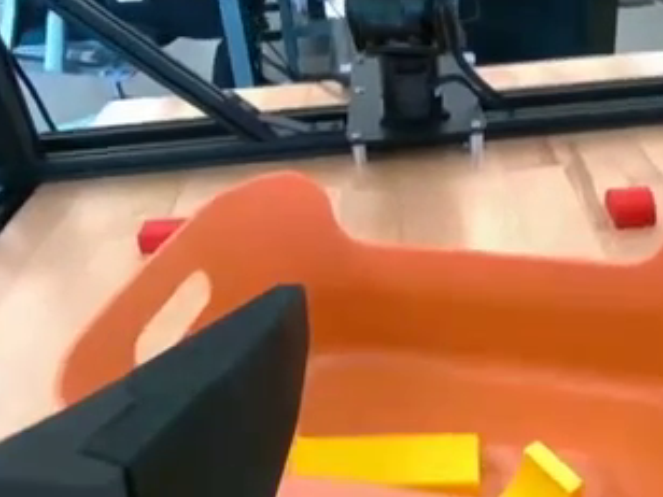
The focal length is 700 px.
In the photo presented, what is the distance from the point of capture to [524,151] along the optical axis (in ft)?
1.951

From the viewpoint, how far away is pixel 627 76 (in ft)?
2.231

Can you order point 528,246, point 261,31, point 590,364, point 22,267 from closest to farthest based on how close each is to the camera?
point 590,364, point 528,246, point 22,267, point 261,31

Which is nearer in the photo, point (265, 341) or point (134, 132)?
point (265, 341)

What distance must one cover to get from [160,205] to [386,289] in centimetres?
28.2

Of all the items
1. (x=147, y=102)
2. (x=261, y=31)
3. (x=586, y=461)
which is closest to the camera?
(x=586, y=461)

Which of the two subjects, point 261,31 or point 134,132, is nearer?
point 134,132

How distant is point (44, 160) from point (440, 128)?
353 millimetres

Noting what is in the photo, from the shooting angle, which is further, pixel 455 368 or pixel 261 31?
pixel 261 31

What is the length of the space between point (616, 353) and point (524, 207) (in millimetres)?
192

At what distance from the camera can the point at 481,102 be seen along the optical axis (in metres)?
0.645

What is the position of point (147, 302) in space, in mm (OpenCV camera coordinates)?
(-76, 22, 316)

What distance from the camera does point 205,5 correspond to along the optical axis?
1.880 metres

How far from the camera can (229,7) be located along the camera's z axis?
182.7 cm

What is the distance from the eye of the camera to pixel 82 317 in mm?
497

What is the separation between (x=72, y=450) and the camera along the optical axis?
0.063 meters

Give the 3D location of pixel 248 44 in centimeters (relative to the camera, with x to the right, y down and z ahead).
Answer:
(-21.8, -55.8, 192.0)

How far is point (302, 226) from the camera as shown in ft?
1.242

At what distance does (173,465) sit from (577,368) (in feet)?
1.102

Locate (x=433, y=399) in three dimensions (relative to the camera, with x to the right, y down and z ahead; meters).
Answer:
(0.056, 0.081, 0.378)

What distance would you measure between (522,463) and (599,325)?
0.088 meters

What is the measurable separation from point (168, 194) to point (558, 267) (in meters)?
0.373

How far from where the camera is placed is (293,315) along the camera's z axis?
9.7 cm
